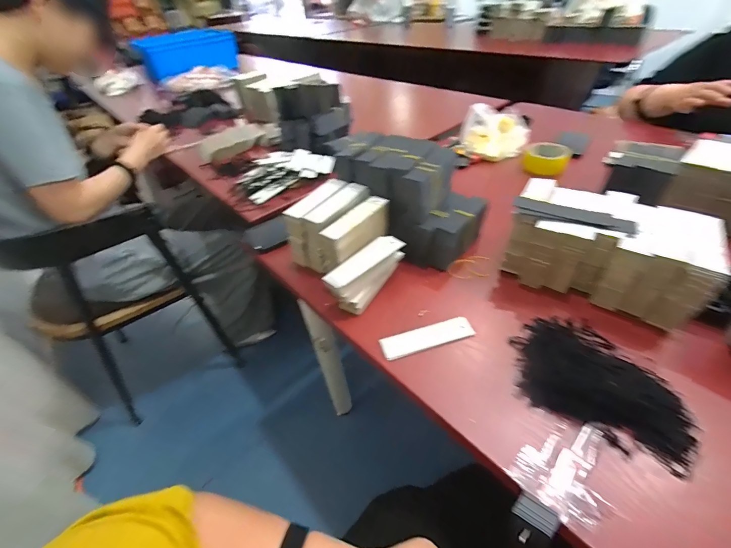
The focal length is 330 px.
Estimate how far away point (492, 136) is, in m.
0.842
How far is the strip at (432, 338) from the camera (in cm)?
45.6
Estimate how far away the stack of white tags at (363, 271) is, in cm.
51.3
